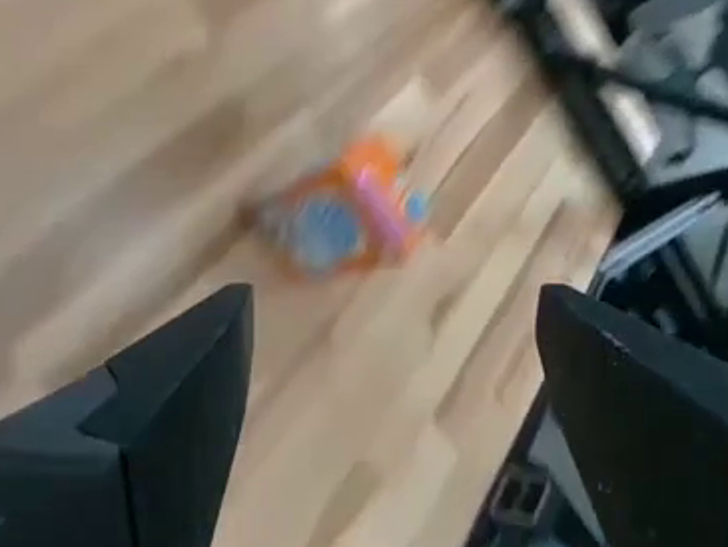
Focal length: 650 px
The frontmost orange box seen at 338,224, left or right of the fingertips, and how much?
1.6 centimeters to the left.

How far is it, along the gripper's heading, from the fingertips to the frontmost orange box seen at 338,224?
A. 29.2 centimeters B. 18.6 centimeters C. 11.8 centimeters
A

